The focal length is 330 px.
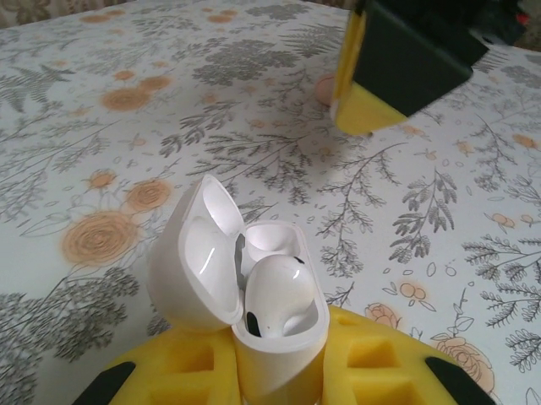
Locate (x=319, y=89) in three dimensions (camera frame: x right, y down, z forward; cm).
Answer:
(4.5, -11.1, 32.1)

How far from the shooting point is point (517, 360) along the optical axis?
0.504 ft

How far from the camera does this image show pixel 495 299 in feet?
0.581

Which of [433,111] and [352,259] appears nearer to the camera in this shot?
[352,259]

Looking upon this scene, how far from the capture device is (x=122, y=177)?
0.229 meters

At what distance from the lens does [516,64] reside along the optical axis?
0.449 metres

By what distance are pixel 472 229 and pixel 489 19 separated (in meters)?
0.126

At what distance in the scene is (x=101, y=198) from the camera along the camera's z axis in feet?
0.701

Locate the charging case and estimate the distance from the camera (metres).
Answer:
[283,359], 0.062 metres

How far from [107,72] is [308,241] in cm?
30.1

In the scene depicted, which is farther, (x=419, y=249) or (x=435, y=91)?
(x=419, y=249)

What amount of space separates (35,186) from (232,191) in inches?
5.16

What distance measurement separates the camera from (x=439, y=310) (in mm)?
170

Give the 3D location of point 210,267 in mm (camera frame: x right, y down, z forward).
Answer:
(-13, 13, 67)

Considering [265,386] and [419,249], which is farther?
[419,249]

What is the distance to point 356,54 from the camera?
16.6cm

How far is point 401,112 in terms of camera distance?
0.551 feet

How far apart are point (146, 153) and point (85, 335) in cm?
14.3
